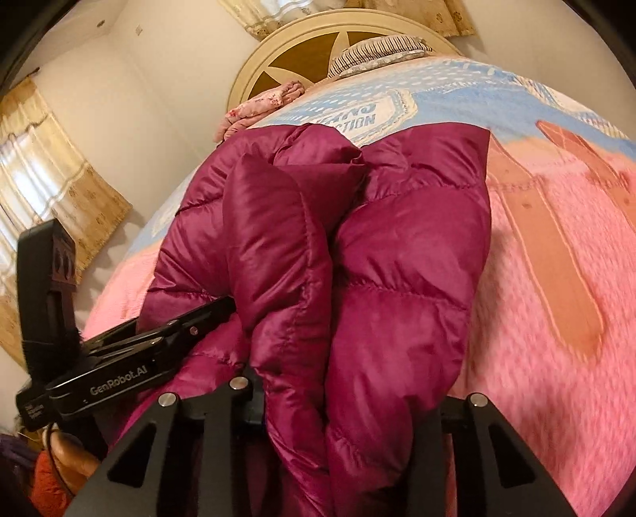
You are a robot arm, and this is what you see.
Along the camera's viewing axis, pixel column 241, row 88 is 135.4 cm out.
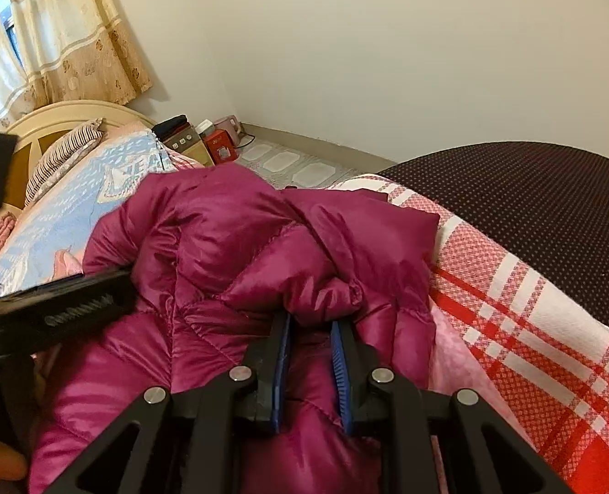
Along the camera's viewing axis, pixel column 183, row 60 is 140.9 cm out.
